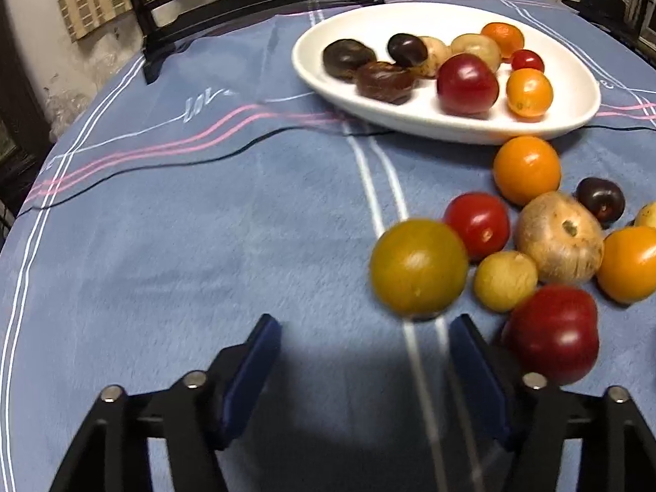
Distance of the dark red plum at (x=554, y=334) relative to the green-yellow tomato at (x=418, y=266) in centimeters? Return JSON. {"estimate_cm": 5.3}
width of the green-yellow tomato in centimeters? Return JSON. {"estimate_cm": 3.7}
